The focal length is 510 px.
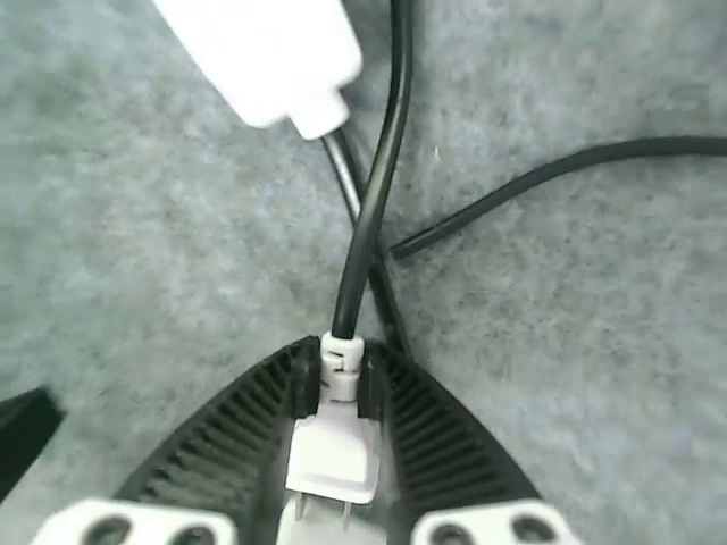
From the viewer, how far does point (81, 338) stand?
140 millimetres

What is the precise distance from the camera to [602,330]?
127 mm

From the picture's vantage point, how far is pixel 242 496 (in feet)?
0.263

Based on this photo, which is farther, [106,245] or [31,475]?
[31,475]

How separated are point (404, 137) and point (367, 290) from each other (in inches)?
1.51

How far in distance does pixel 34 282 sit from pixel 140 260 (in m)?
0.031

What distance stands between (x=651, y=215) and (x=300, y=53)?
3.39 inches

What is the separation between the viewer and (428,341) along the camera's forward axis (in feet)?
0.432

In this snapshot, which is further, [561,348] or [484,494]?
[561,348]

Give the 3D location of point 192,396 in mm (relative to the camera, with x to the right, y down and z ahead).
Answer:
(-50, 34, 142)

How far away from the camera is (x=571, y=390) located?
0.433 feet

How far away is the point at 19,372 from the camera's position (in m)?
0.144

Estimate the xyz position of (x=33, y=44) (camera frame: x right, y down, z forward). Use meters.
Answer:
(-0.081, -0.054, 0.121)

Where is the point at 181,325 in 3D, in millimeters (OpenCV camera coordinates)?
(-51, 14, 136)

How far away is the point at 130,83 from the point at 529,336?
0.376ft

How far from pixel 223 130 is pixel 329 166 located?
0.027 metres

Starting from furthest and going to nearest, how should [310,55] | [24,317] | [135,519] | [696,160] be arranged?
[24,317], [696,160], [310,55], [135,519]

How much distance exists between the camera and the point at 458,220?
0.120m

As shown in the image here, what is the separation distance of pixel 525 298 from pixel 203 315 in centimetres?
8.3

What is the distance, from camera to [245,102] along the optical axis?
100 mm

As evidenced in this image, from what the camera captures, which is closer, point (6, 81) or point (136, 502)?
point (136, 502)

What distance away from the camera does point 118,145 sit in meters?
0.125

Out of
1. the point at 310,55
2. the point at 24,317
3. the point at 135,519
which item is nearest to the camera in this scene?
the point at 135,519
